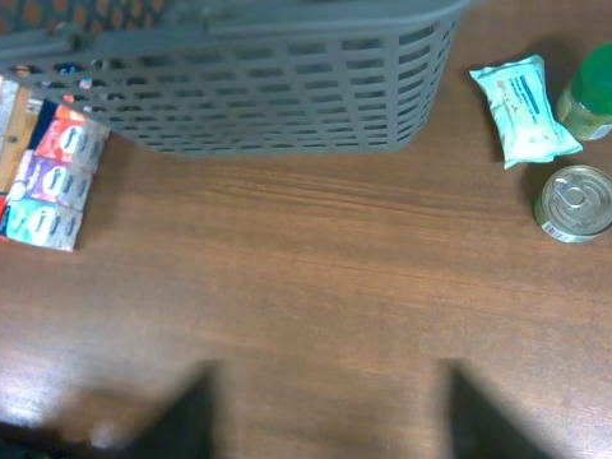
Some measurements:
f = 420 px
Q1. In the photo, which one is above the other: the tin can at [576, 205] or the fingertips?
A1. the tin can at [576, 205]

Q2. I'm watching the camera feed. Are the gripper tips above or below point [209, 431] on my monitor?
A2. above

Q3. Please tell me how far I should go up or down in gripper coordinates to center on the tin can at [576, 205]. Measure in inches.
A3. down: 3.2 in

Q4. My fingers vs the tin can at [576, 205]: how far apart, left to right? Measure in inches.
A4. right: 9.6 in

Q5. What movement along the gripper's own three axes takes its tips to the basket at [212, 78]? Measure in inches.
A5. left: 3.7 in, up: 1.8 in and forward: 10.1 in

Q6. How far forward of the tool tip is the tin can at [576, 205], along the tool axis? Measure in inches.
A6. 12.5 in

